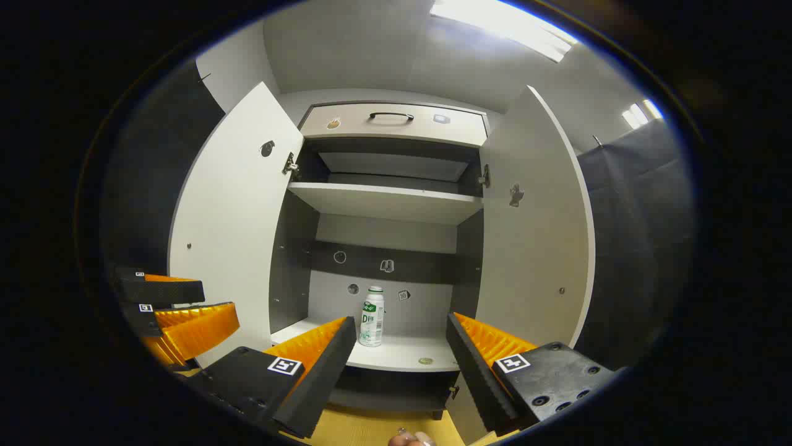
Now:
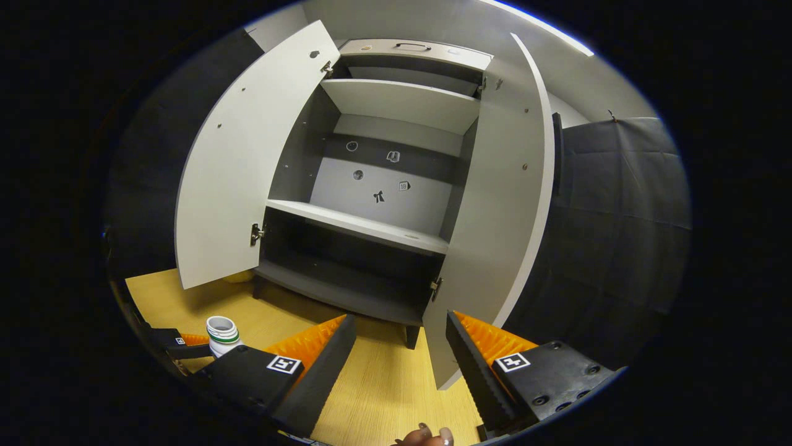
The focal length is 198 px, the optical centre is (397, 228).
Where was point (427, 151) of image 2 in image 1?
[422, 253]
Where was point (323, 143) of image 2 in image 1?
[307, 256]
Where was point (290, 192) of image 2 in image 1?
[287, 319]
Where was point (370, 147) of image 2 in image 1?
[359, 255]
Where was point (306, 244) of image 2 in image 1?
hidden
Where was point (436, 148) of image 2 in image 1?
[431, 248]
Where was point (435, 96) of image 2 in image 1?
[428, 201]
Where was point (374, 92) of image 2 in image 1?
[353, 198]
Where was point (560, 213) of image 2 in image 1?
hidden
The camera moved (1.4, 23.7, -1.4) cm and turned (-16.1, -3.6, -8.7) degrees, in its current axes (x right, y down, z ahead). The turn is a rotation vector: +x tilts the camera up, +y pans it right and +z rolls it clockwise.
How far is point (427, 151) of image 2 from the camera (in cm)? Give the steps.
Match in image 1: (422, 253)
Lens distortion: too large to triangulate
Depth by eye ≈ 64.9 cm
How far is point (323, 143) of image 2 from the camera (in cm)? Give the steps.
Match in image 1: (307, 256)
Lens distortion: too large to triangulate
Depth by eye ≈ 62.9 cm
